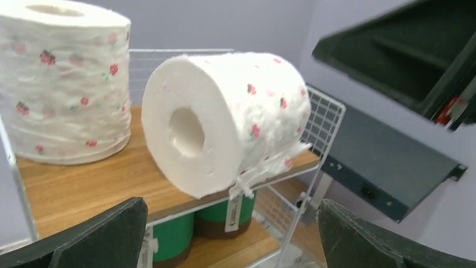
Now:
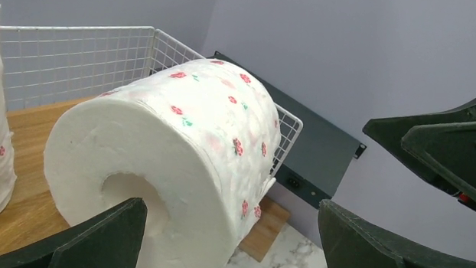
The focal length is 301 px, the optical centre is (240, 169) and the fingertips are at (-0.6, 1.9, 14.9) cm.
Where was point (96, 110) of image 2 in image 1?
[166, 67]
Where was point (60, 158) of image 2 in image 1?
[148, 106]
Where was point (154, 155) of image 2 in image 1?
[195, 92]
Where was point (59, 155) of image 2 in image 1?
[149, 103]
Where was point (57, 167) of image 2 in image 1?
[147, 113]
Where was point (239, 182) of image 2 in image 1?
[249, 110]
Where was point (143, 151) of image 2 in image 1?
[189, 90]
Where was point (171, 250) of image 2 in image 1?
[207, 166]
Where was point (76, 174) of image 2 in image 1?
[156, 116]
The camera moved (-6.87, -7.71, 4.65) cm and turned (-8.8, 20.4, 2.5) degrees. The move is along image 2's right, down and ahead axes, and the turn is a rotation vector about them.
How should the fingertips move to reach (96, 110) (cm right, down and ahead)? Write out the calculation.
In image 1: (166, 67)
Lens distortion: small
Corrected for the turn = (166, 67) rotated by (8.8, -20.4, -2.5) degrees = (16, -7)
Disparity in y = -7 − 110 = -117 px
Pixels from centre = -7 − 169 = -176 px
Depth = (focal length × move down − pixels from centre × move ahead) ÷ disparity = (301 × (-7.71) − (-176) × 4.65) ÷ (-117) = (-2320.71 − (-818.4)) ÷ (-117) = -1502.31 ÷ (-117) = 12.8 cm
Right of the camera = (x − centre x) × depth ÷ focal length = (96 − 240) × 12.8 ÷ 301 = -6.1 cm
Down from the camera = (y − centre y) × depth ÷ focal length = (110 − 169) × 12.8 ÷ 301 = -2.5 cm
Offset = (right, down, depth) − fingertips = (-6.1, -2.5, 12.8) − (-0.6, 1.9, 14.9) = (-5.5, -4.4, -2.1) cm
Would the fingertips close on that exact spot? no
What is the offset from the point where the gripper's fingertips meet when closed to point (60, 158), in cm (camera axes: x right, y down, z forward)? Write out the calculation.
In image 1: (148, 106)
Lens distortion: small
Corrected for the turn = (148, 106) rotated by (8.8, -20.4, -2.5) degrees = (-4, 44)
Disparity in y = 44 − 158 = -114 px
Pixels from centre = 44 − 169 = -125 px
Depth = (focal length × move down − pixels from centre × move ahead) ÷ disparity = (301 × (-7.71) − (-125) × 4.65) ÷ (-114) = (-2320.71 − (-581.25)) ÷ (-114) = -1739.46 ÷ (-114) = 15.3 cm
Right of the camera ≈ -9.3 cm
Down from the camera ≈ -0.6 cm
Offset = (right, down, depth) − fingertips = (-9.3, -0.6, 15.3) − (-0.6, 1.9, 14.9) = (-8.7, -2.5, 0.4) cm
Would the fingertips close on that exact spot? no
